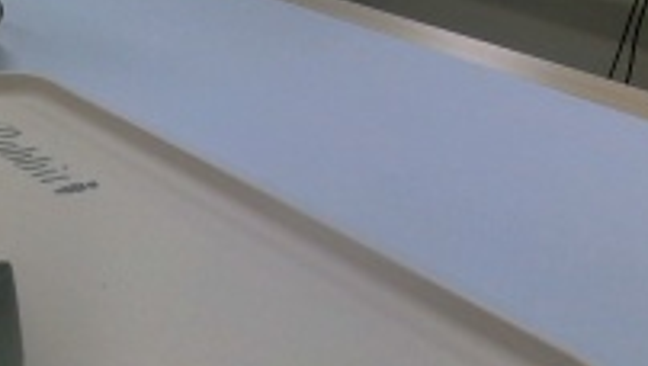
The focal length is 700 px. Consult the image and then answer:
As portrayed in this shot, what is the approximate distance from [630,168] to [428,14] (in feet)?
4.319

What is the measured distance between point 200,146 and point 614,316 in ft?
0.696

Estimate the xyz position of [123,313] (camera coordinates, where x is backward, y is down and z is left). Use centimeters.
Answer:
(-25.0, 4.8, 7.4)

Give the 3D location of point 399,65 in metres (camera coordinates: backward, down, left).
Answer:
(-0.474, -0.077, -0.049)

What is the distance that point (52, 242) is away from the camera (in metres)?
0.282

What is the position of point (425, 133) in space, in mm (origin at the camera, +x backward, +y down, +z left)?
(-392, -27, -55)

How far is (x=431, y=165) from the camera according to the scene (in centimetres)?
36.2

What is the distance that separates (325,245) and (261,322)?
0.050 m

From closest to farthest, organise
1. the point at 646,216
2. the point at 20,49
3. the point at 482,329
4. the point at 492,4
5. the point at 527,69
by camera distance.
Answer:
the point at 482,329, the point at 646,216, the point at 20,49, the point at 527,69, the point at 492,4

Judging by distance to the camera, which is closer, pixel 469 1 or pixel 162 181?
pixel 162 181

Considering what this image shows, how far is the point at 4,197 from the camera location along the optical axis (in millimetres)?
308

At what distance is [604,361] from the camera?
0.250m

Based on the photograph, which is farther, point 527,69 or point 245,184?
point 527,69

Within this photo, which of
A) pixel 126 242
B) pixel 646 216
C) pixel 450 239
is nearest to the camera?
pixel 126 242

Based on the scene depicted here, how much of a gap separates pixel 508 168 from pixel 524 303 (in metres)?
0.108

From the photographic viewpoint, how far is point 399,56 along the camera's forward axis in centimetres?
48.9

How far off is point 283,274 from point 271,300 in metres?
0.016

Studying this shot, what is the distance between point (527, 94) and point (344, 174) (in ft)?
0.523

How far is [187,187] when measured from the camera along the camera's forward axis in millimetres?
323

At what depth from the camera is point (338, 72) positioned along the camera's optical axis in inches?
18.03

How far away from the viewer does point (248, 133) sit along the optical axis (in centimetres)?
38.0

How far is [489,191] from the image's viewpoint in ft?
1.133

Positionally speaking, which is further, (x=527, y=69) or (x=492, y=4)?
(x=492, y=4)
